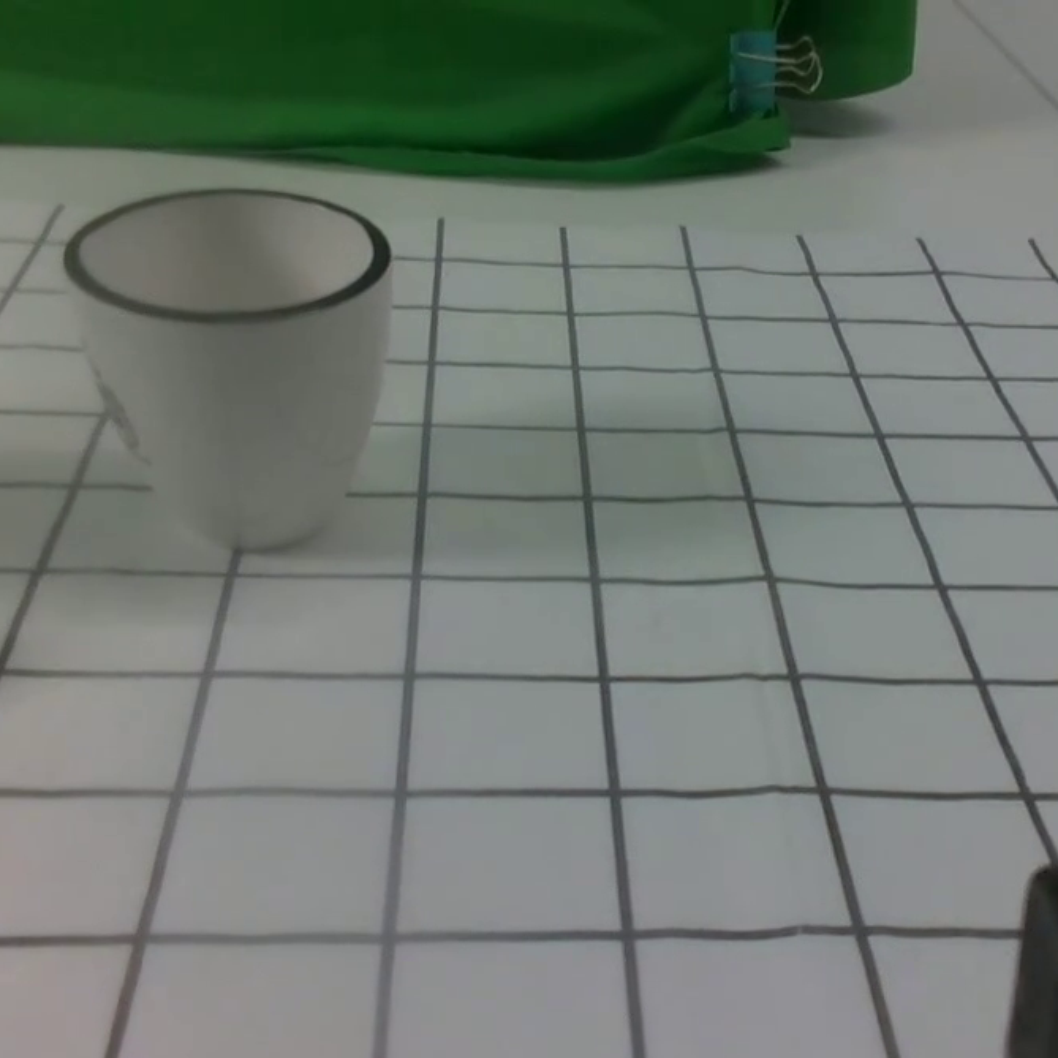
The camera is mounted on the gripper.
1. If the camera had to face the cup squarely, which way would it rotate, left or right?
left
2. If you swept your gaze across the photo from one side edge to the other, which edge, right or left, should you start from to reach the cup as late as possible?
right
